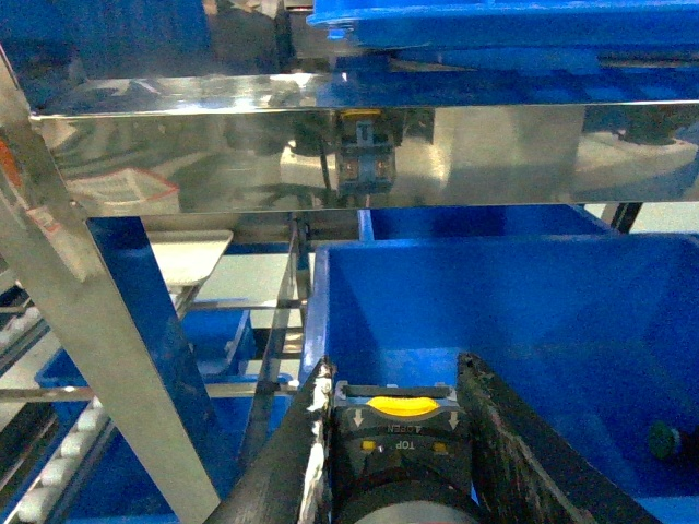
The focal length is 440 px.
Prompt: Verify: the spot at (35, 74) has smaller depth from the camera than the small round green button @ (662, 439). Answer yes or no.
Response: Yes

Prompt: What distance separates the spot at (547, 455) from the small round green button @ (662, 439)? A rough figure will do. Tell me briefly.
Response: Looks like 52 cm.

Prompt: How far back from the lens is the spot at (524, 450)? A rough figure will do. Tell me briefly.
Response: Roughly 7 cm.

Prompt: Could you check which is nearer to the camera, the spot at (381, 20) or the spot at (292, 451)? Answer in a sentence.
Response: The spot at (292, 451) is nearer the lens.

